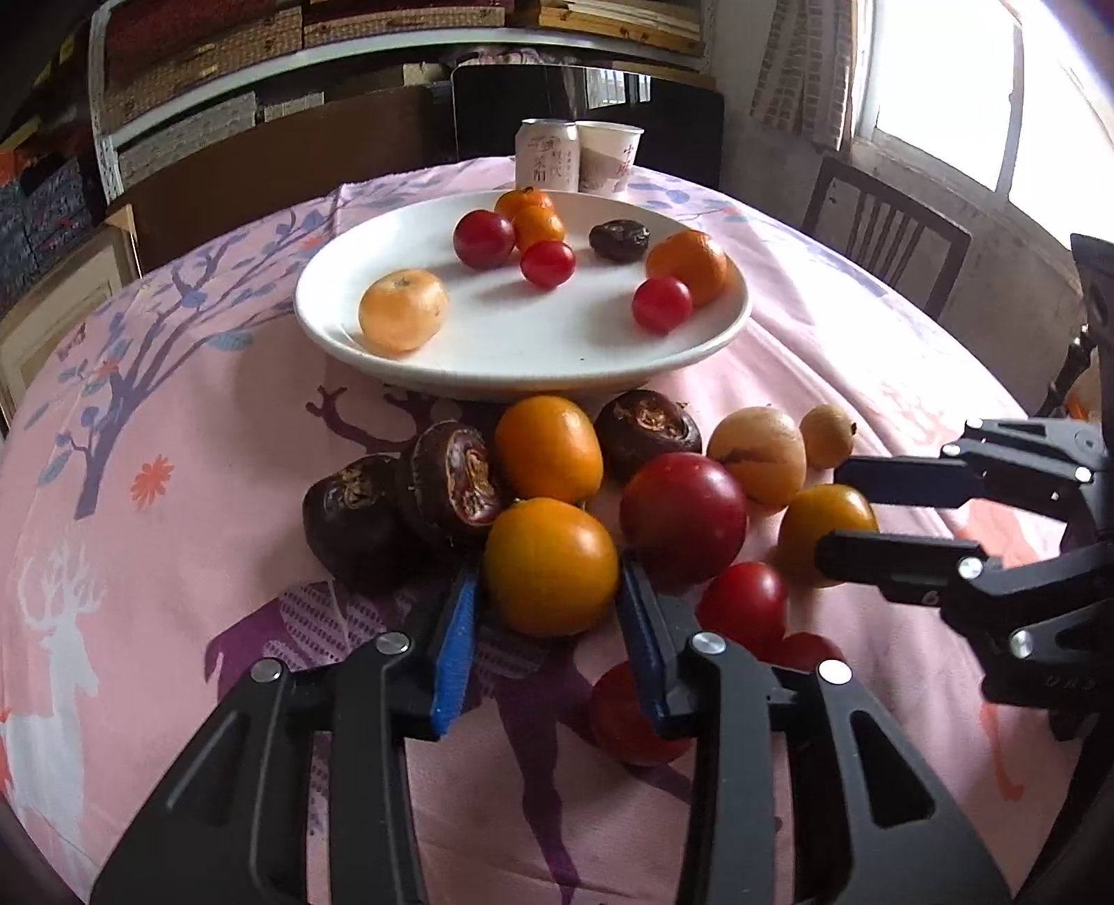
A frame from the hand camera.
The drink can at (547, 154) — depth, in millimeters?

Approx. 331 mm

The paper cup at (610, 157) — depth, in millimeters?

Approx. 353 mm

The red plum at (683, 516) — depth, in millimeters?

Approx. 111 mm

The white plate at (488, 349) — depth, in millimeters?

Approx. 197 mm

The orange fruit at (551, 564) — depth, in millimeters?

Approx. 102 mm

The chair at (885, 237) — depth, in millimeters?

Approx. 576 mm

